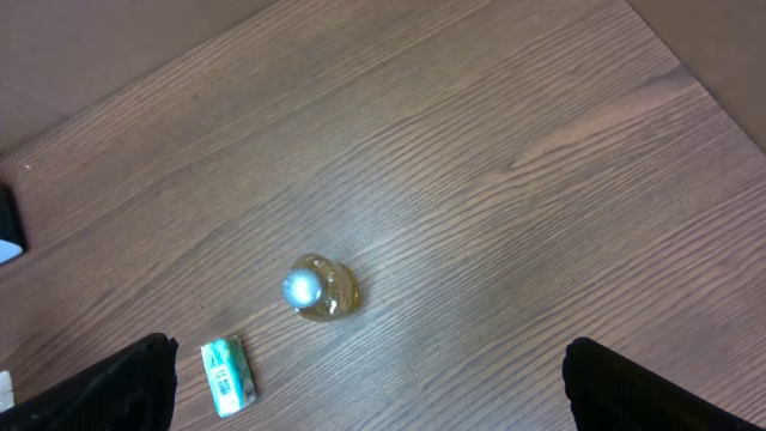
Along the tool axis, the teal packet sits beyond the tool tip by 231mm.
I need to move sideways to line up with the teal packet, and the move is 164mm to the left.
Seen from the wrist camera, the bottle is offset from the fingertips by 58mm to the left.
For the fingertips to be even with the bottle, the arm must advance 232mm.
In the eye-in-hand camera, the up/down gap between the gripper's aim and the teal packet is 237mm down.
